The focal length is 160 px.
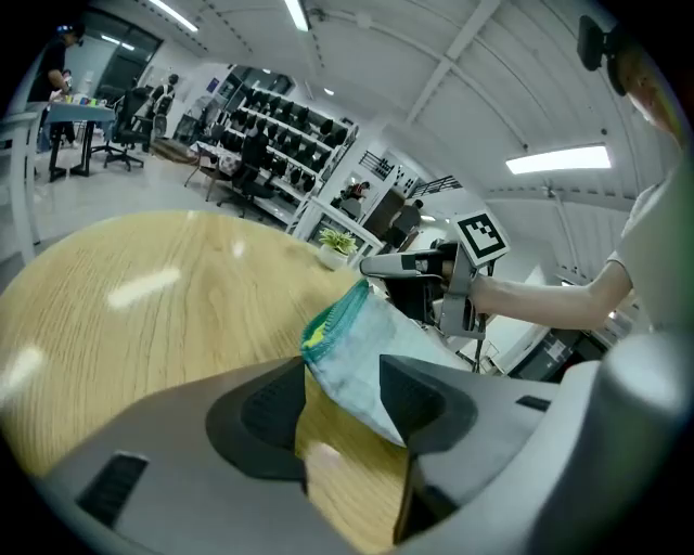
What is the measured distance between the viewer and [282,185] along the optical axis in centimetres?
224.1

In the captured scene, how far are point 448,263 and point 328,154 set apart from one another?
262.1cm

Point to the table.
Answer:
[140, 315]

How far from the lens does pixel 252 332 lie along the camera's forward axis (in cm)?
12.4

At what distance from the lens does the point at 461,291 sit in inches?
6.66

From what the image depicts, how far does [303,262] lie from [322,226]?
280.2cm

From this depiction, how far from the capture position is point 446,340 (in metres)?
2.673

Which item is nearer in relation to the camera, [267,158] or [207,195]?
[207,195]

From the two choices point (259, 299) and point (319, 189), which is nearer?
point (259, 299)

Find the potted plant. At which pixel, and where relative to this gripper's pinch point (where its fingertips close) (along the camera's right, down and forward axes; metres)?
(339, 243), offset (-0.018, -0.119, 0.199)

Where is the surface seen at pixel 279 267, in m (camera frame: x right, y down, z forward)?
(-0.094, -0.015, 0.226)

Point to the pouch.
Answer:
[363,347]

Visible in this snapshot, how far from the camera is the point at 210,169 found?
170.6cm

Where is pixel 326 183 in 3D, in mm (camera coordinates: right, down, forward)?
(-316, -1656, 2641)

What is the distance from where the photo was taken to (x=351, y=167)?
2.569 metres

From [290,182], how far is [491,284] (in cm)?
280.3

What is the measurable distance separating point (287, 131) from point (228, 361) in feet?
9.881

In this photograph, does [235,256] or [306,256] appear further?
[306,256]

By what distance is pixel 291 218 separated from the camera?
263.8 cm

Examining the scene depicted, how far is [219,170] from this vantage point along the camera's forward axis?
158.3 centimetres
